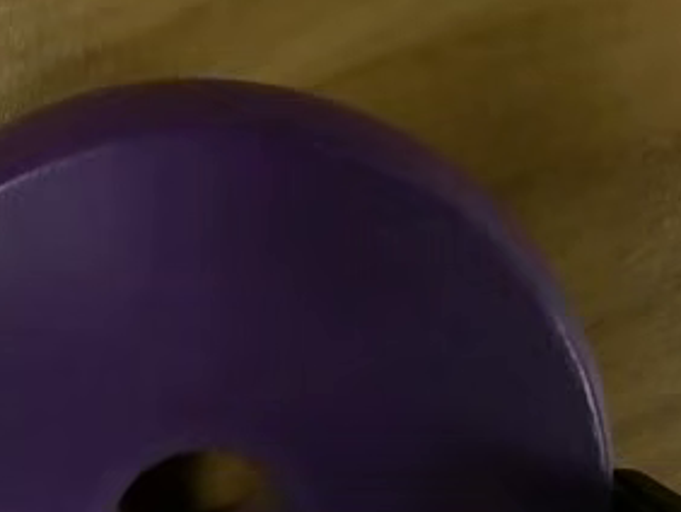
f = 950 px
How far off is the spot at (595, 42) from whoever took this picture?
~10.2 centimeters
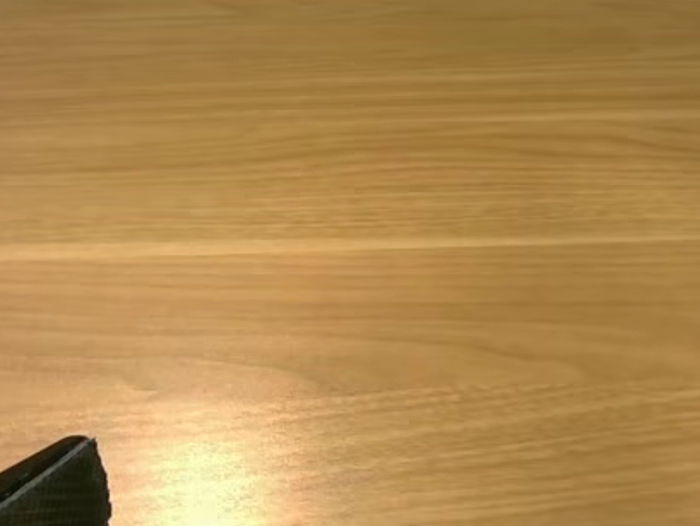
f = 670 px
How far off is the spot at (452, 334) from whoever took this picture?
~27.2 centimeters
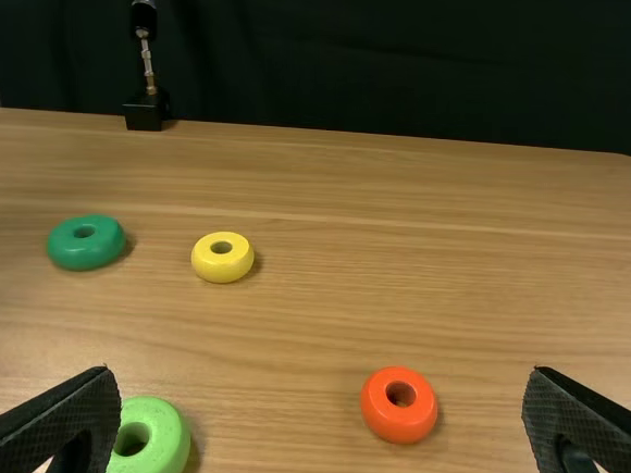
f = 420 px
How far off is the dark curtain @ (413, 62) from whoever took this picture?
~63.3 centimeters
